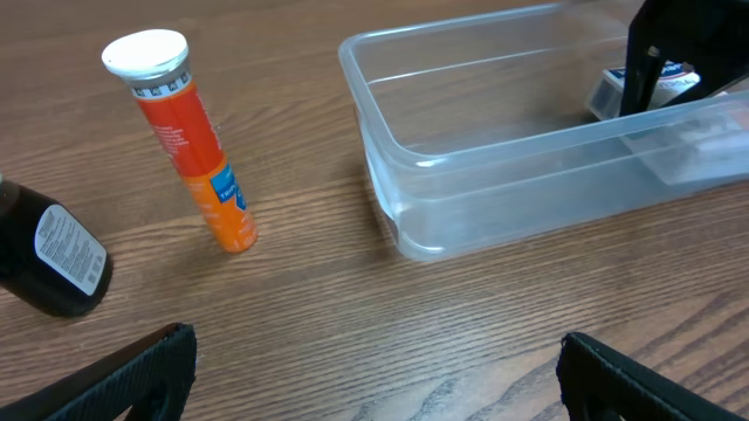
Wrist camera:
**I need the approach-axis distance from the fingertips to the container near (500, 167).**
10.9 cm more.

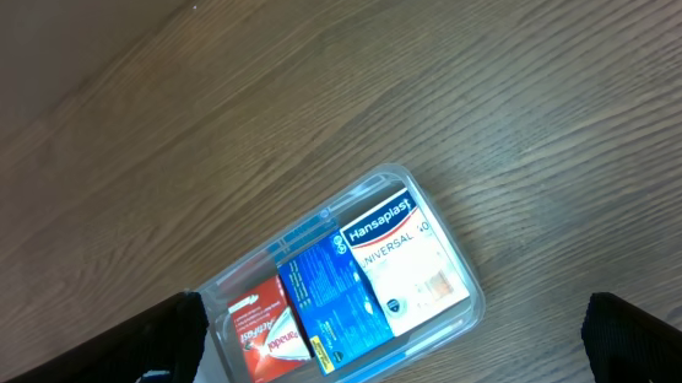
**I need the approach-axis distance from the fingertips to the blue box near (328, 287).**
22.1 cm more.

